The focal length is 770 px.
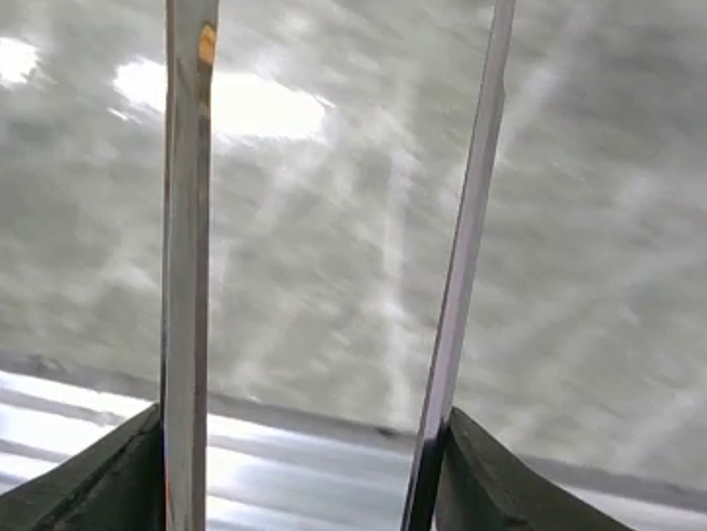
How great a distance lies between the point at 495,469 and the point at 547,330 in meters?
0.201

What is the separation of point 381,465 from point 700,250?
6.15 inches

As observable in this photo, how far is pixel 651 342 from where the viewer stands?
11.73 inches

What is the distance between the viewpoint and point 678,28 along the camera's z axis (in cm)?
25.3

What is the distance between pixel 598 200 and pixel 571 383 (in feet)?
0.253

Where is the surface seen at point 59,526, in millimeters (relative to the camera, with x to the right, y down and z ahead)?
(-34, 30, 86)

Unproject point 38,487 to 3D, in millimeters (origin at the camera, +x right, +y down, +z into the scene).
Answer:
(-42, 30, 100)

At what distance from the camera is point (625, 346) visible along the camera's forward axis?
11.81 inches

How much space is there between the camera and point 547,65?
0.859ft

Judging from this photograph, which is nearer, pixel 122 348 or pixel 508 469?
pixel 508 469

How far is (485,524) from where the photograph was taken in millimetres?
98

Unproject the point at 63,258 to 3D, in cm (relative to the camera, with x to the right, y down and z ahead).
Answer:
(-11.8, -0.3, 31.1)

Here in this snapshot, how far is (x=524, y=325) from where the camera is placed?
30.1 cm

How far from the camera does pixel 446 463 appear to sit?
13.1 cm

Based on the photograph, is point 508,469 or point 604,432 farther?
point 604,432

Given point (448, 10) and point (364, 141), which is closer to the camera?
point (448, 10)

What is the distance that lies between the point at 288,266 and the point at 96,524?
20.7 cm

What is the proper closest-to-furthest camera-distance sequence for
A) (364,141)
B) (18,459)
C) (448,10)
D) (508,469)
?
(508,469), (448,10), (364,141), (18,459)

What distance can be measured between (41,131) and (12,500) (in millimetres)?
224

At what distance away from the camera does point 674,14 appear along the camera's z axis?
9.91 inches

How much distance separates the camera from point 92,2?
0.269 m

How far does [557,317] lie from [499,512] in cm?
21.6

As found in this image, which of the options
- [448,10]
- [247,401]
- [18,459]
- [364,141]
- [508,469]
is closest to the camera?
[508,469]
